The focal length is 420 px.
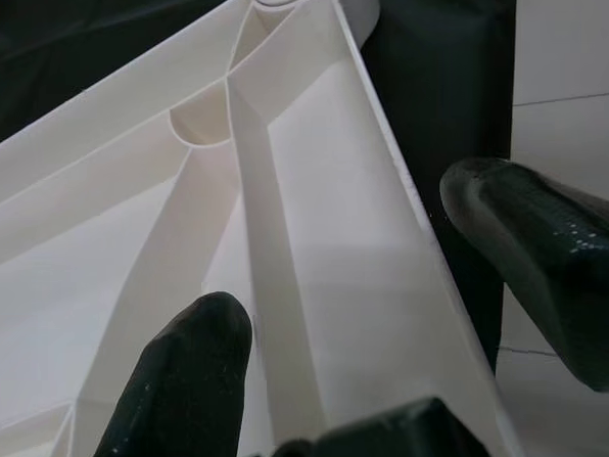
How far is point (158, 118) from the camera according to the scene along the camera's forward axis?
0.679 feet

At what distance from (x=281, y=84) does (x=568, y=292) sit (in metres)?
0.160

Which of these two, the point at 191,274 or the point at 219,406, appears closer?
the point at 219,406

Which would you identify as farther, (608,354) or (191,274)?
(191,274)

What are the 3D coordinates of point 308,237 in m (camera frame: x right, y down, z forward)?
(0.001, 0.003, 0.156)

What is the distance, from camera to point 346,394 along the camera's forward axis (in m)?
0.116

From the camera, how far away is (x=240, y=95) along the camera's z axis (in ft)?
0.619

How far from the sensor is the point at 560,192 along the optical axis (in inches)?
2.68

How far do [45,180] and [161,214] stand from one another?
96mm

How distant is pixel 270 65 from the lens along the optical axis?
187mm

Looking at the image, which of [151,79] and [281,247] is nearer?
[281,247]

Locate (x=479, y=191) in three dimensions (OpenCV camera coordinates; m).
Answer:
(0.034, -0.007, 0.080)

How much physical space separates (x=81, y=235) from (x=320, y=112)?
0.154m

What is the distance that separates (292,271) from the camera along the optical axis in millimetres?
150

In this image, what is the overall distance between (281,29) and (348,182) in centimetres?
7.6

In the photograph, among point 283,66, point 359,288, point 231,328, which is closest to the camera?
point 231,328

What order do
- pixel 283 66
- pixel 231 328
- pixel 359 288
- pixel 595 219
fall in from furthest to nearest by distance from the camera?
pixel 283 66 → pixel 359 288 → pixel 231 328 → pixel 595 219

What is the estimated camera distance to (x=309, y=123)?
7.36 inches

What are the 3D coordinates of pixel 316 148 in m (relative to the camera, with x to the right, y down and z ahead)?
(0.005, -0.034, 0.177)

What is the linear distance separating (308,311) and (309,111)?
0.312ft

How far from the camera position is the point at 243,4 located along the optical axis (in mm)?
197

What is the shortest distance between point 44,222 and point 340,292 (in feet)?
0.632

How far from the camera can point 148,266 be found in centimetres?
16.0
